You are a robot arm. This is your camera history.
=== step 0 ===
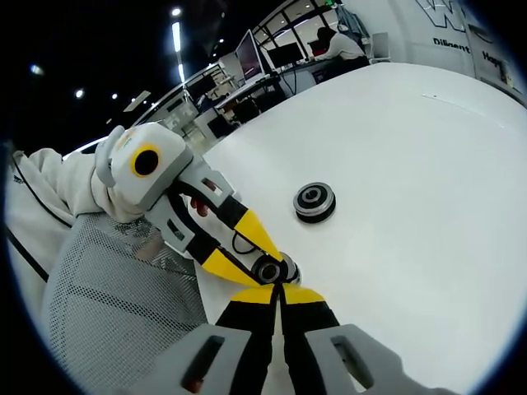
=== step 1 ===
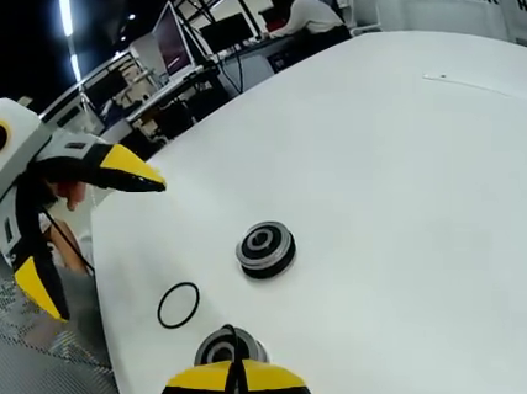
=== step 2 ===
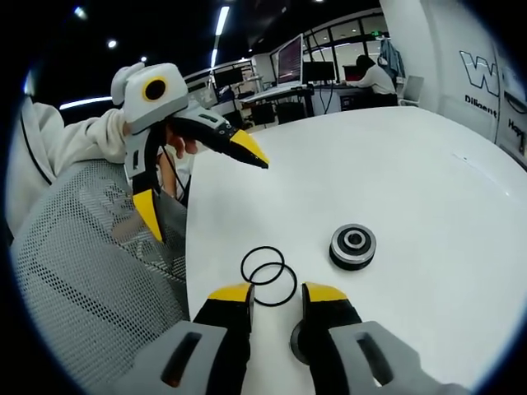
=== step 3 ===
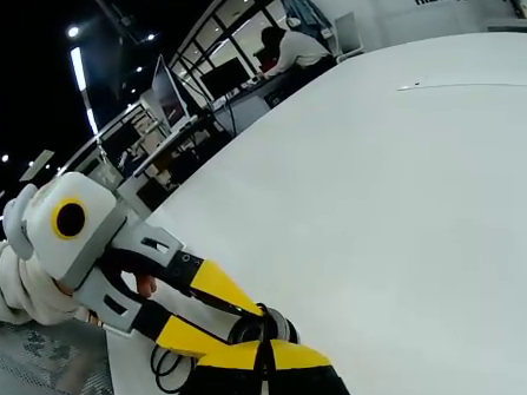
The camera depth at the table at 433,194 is 0.16m.
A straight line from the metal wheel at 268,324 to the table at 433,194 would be 0.15m long.
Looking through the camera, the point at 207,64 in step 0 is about 3.59m away.
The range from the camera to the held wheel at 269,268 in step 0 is 0.14m.
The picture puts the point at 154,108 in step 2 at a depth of 0.13m.
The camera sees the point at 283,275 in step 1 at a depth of 0.18m.
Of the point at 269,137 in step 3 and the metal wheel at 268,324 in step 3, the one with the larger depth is the point at 269,137 in step 3.
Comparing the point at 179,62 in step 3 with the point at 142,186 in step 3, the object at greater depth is the point at 179,62 in step 3.
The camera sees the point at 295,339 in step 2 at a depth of 0.09m.
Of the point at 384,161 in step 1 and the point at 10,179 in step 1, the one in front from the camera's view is the point at 10,179 in step 1.
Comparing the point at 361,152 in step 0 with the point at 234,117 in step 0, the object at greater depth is the point at 234,117 in step 0.
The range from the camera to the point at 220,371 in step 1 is 0.08m.
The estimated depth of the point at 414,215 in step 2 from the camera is 0.16m.
